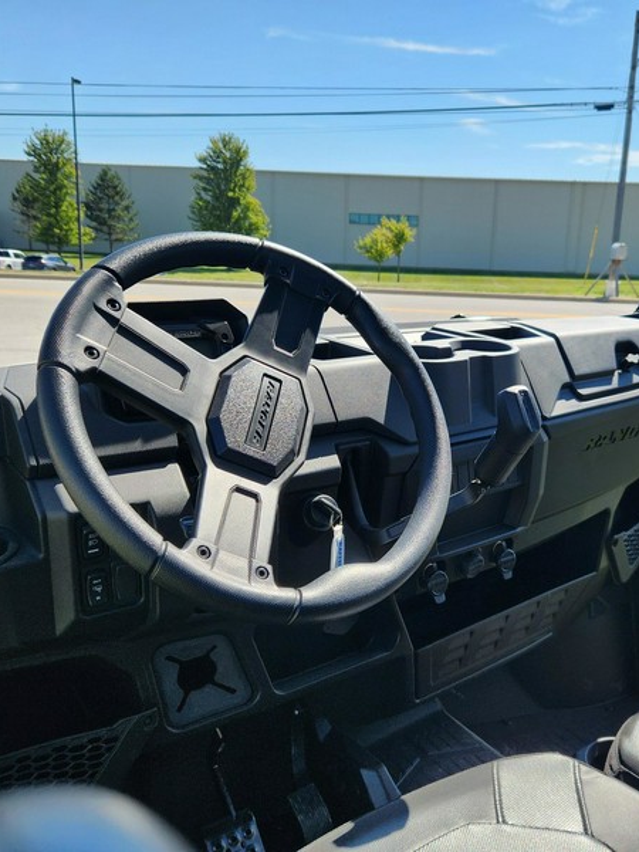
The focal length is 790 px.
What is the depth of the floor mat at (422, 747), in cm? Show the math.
Edges: (361, 734), (501, 754)
Physical size: about 33.0 cm
Size in pixels = sqrt((501 - 361)^2 + (754 - 734)^2) = 141 px
Depth = focal length * physical size / size in pixels = 790 * 33.0 / 141 = 184.9 cm
